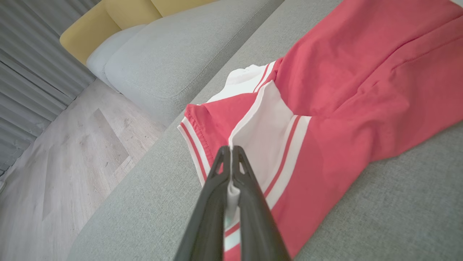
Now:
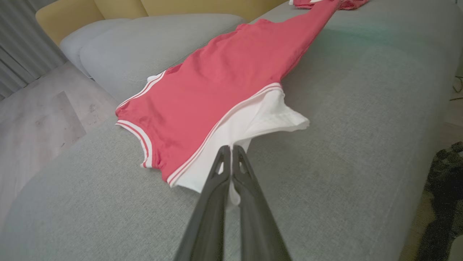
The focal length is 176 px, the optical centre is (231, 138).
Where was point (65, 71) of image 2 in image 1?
[96, 88]
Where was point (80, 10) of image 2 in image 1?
[97, 26]
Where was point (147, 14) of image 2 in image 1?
[160, 16]
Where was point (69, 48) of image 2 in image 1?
[95, 66]
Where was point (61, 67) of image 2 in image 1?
[92, 85]
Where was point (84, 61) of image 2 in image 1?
[110, 78]
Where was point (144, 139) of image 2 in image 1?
hidden
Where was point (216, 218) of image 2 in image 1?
on the gripper
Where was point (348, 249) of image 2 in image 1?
out of view
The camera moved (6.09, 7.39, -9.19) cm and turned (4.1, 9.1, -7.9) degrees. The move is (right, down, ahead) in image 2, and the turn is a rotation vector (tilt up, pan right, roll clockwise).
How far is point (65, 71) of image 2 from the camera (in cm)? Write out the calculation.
Same point in image 1: (96, 88)
Lens distortion: too large to triangulate
Depth ≈ 219.9 cm
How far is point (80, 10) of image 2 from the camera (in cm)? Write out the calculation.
Same point in image 1: (97, 26)
Lens distortion: too large to triangulate
Depth ≈ 188.4 cm
